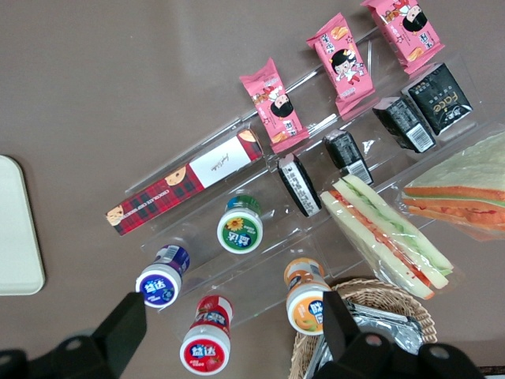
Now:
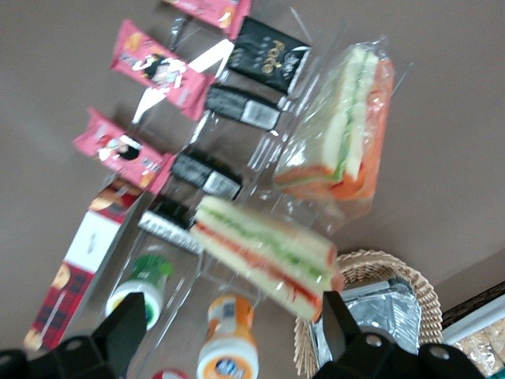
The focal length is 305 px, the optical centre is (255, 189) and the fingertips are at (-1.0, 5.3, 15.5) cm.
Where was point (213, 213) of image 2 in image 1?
[354, 189]
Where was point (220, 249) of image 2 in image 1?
[350, 219]
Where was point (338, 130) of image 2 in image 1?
out of view
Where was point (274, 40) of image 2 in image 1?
[453, 91]
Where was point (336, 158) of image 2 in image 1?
out of view
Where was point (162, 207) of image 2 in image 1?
[301, 165]
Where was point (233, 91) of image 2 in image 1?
[412, 110]
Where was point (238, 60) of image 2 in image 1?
[421, 90]
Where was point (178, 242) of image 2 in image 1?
[301, 198]
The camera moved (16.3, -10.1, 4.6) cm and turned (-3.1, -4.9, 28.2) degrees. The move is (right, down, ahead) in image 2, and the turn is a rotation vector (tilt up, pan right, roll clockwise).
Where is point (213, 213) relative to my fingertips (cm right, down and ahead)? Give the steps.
Same point in image 1: (354, 189)
Lens distortion: small
With the camera's turn undone = (354, 189) rotated by (3.1, 4.9, -28.2) degrees = (367, 118)
Shift in x = 367 - 213 = 154 px
Pixels from centre = 367 - 255 = 112 px
Depth = (focal length · move right - pixels from centre · move ahead) / shift = (305 · 16.3 - 112 · 4.6) / 154 = (4971.5 - 515.2) / 154 = 4456.3 / 154 = 28.9 cm
Right of the camera = (x - centre x) · depth / focal length = (213 - 255) · 28.9 / 305 = -4.0 cm
Down from the camera = (y - centre y) · depth / focal length = (213 - 189) · 28.9 / 305 = 2.3 cm
From the fingertips = (right, down, depth) - fingertips = (-4.0, 2.3, 28.9) - (-1.0, 5.3, 15.5) = (-3.0, -3.0, 13.4) cm
If I closed now, would that point be between the fingertips? no
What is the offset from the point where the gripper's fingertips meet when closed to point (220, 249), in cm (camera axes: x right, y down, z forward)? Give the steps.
Same point in image 1: (350, 219)
Lens distortion: small
With the camera's turn undone = (350, 219) rotated by (3.1, 4.9, -28.2) degrees = (377, 147)
Shift in x = 377 - 220 = 157 px
Pixels from centre = 377 - 255 = 122 px
Depth = (focal length · move right - pixels from centre · move ahead) / shift = (305 · 16.3 - 122 · 4.6) / 157 = (4971.5 - 561.2) / 157 = 4410.3 / 157 = 28.1 cm
Right of the camera = (x - centre x) · depth / focal length = (220 - 255) · 28.1 / 305 = -3.2 cm
Down from the camera = (y - centre y) · depth / focal length = (249 - 189) · 28.1 / 305 = 5.5 cm
From the fingertips = (right, down, depth) - fingertips = (-3.2, 5.5, 28.1) - (-1.0, 5.3, 15.5) = (-2.2, 0.2, 12.6) cm
If I closed now, would that point be between the fingertips? no
